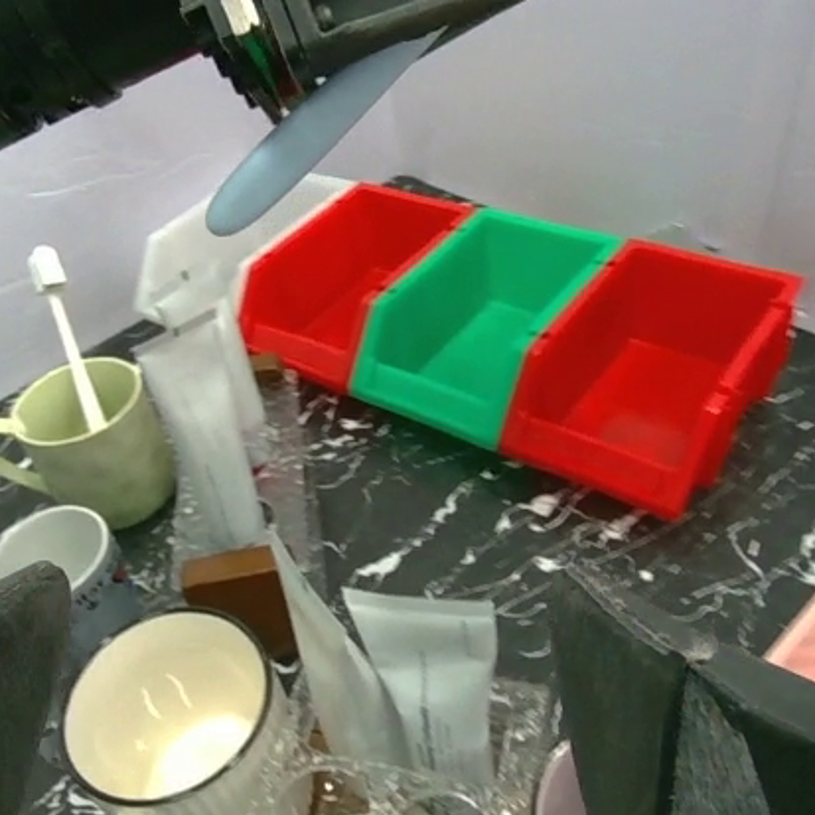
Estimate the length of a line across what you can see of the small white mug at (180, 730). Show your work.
True size ~ 9.0 cm
Edge pixels: (64, 754), (290, 708)
Size in the image = sqrt((290 - 64)**2 + (754 - 708)**2) = 231 px
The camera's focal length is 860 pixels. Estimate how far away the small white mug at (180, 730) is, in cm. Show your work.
Distance from the camera = focal length * true size / size in the image = 860 * 9.0 / 231 = 33.5 cm
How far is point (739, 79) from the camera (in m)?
0.576
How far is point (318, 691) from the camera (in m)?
0.316
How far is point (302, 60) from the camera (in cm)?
20.1
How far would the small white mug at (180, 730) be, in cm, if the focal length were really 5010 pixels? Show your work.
Distance from the camera = focal length * true size / size in the image = 5010 * 9.0 / 231 = 195.2 cm
